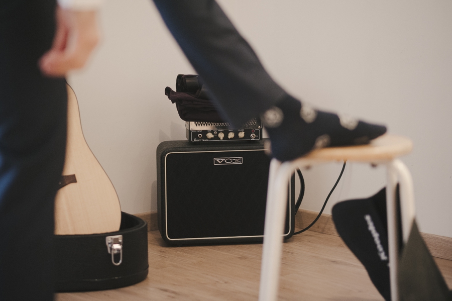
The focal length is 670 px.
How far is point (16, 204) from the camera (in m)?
1.078
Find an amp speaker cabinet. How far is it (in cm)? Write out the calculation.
Pixel: (214, 192)
Opposite edges: (157, 185), (293, 202)
Size in the image = √((293 - 157)² + (202 - 185)²) = 137 px
True size ≈ 43.3 cm
Distance = focal length × true size / size in the image = 670 × 43.3 / 137 = 211.8 cm
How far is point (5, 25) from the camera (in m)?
1.073
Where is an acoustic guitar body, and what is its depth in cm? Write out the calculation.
Pixel: (84, 186)
Opposite edges: (68, 85), (91, 233)
Size in the image = √((91 - 68)² + (233 - 85)²) = 150 px
True size ≈ 39.6 cm
Distance = focal length × true size / size in the image = 670 × 39.6 / 150 = 176.9 cm
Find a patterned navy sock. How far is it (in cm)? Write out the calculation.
Pixel: (312, 129)
Opposite edges: (265, 127), (384, 132)
Size in the image = √((384 - 265)² + (132 - 127)²) = 119 px
True size ≈ 21.8 cm
Distance = focal length × true size / size in the image = 670 × 21.8 / 119 = 122.7 cm
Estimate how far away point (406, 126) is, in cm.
201.3
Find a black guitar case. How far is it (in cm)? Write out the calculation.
Pixel: (102, 258)
Opposite edges: (56, 273), (146, 243)
Size in the image = √((146 - 56)² + (273 - 243)²) = 95 px
True size ≈ 24.3 cm
Distance = focal length × true size / size in the image = 670 × 24.3 / 95 = 171.4 cm
